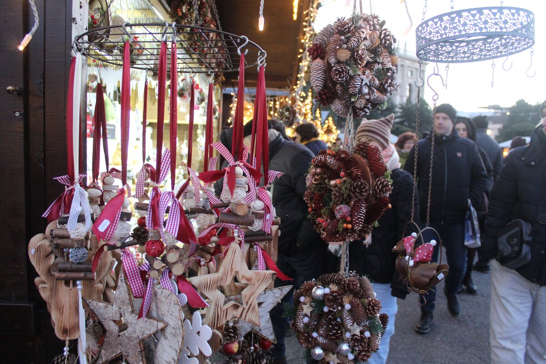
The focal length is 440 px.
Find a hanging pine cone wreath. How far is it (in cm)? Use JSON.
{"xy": [354, 65], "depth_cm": 92.4}
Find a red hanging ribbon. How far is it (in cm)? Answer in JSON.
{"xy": [174, 112], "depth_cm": 75.9}
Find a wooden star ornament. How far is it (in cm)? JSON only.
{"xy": [225, 278], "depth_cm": 83.6}
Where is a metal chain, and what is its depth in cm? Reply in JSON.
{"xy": [431, 158], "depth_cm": 96.8}
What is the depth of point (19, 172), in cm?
102.2
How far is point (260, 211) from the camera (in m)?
0.865
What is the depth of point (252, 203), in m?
0.845
